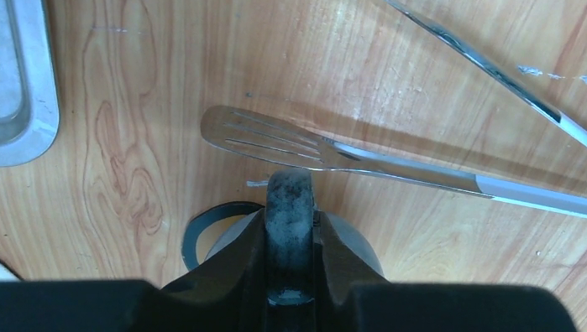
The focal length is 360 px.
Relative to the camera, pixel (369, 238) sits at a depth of 22 cm.
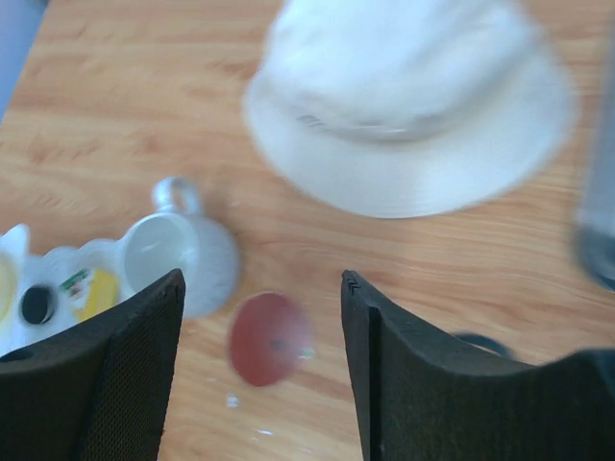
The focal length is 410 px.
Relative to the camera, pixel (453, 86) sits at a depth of 28 cm.
